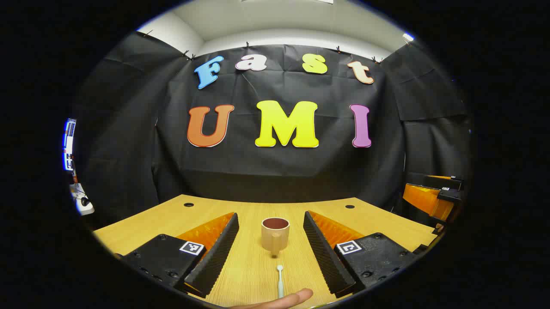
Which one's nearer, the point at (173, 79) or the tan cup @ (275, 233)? The tan cup @ (275, 233) sits closer.
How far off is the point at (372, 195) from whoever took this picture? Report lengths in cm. 69.0 centimeters, roughly.
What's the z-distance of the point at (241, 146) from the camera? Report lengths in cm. 68.7 centimeters from the camera.
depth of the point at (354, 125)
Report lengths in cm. The camera is 69.2 centimeters from the point at (354, 125).
